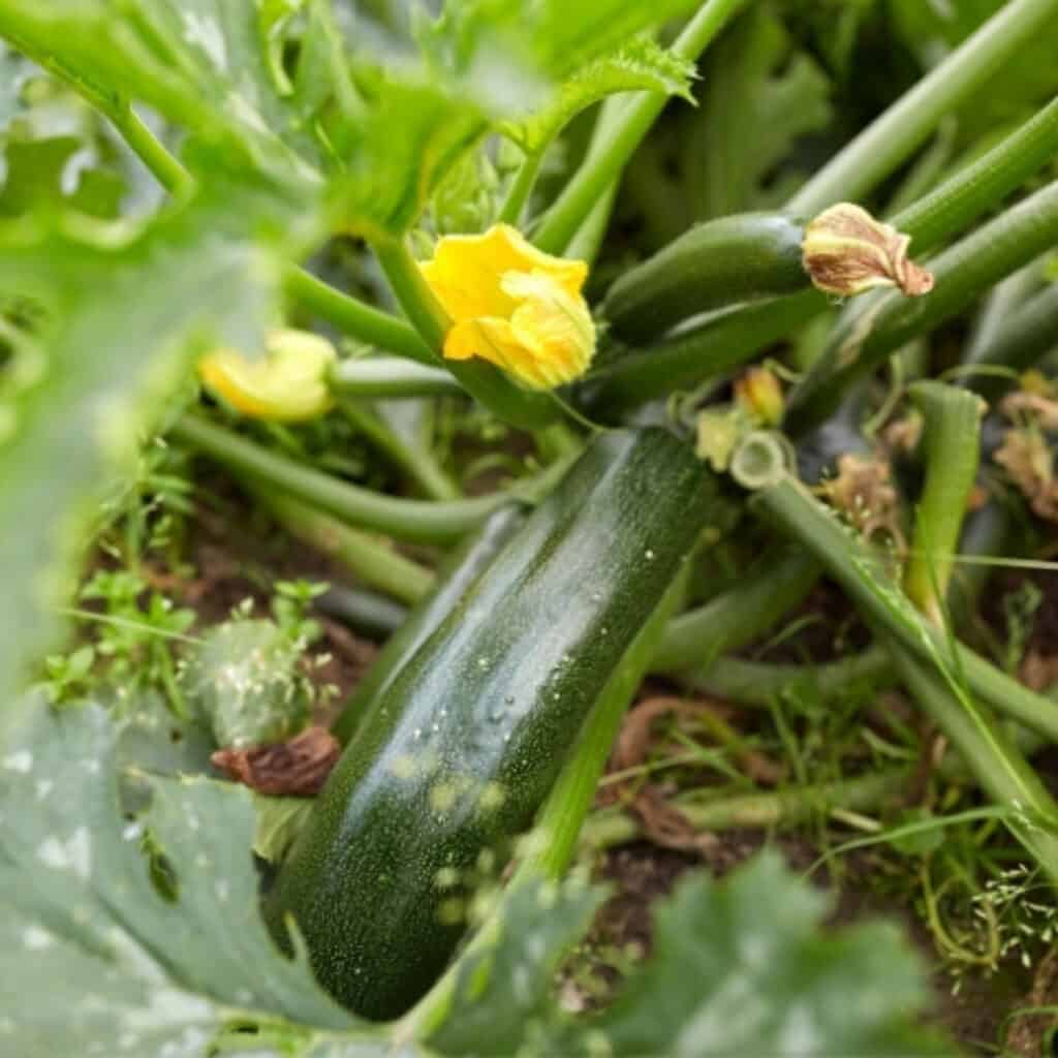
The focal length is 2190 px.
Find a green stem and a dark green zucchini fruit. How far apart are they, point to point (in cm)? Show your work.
Green stem: at (557, 807), depth ≈ 82.1 cm
Dark green zucchini fruit: at (485, 720), depth ≈ 80.4 cm
Offset in the image plane ≈ 4.3 cm
Depth offset = 82.1 - 80.4 = 1.7 cm
Total distance = √(offset in the image plane² + depth offset²) = √(4.3² + 1.7²) = 4.6 cm
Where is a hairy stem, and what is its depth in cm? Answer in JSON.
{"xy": [341, 491], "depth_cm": 101.3}
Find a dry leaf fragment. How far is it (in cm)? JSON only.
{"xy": [283, 764], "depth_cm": 87.1}
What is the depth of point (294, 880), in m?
0.809
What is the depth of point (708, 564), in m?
1.038
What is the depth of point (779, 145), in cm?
113.1
